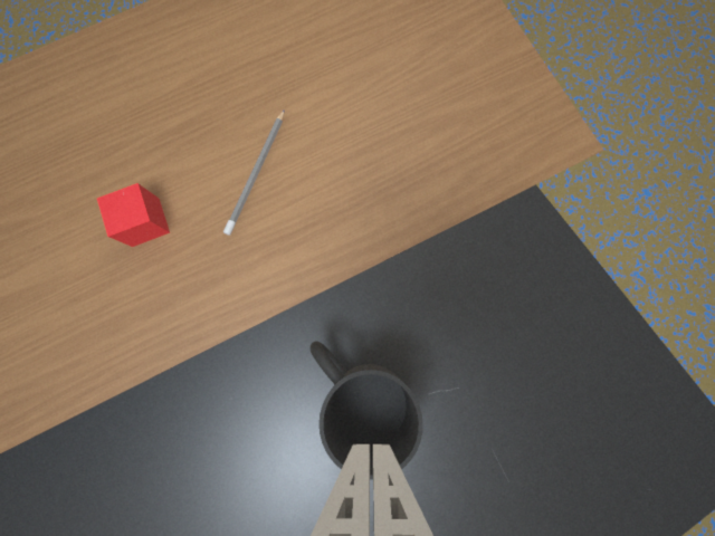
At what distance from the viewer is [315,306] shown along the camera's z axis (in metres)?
0.39

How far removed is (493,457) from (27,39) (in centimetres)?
155.9

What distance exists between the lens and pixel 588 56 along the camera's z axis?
110.6 centimetres

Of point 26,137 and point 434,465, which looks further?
point 26,137

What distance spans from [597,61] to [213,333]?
1.24 meters

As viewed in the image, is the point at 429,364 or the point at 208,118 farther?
the point at 208,118

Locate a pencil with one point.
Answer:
(254, 175)

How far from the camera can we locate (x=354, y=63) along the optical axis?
0.44 metres

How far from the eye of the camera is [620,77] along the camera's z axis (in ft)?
3.58

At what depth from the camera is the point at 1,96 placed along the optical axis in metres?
0.44

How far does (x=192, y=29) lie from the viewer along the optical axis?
448 millimetres

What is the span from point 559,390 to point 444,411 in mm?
107

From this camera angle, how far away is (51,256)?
0.40 metres

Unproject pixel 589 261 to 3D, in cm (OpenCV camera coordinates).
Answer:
(22.5, -0.6, 39.0)

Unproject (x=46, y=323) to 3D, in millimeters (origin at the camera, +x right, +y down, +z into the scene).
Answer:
(-301, 53, 388)

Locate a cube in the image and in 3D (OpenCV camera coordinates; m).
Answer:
(133, 216), at (-0.204, -0.047, 0.366)

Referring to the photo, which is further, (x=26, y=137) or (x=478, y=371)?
(x=26, y=137)

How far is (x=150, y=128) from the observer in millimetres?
426

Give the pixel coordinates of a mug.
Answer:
[366, 410]
